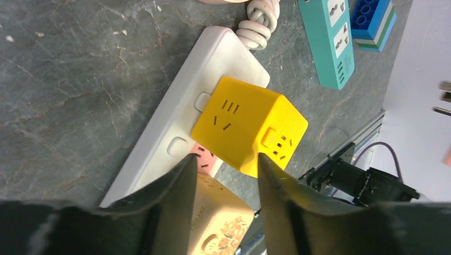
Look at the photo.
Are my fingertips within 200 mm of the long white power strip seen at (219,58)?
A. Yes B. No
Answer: A
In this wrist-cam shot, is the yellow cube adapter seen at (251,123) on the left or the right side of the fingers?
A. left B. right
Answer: B
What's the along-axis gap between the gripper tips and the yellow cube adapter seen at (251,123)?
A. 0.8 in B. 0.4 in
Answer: A
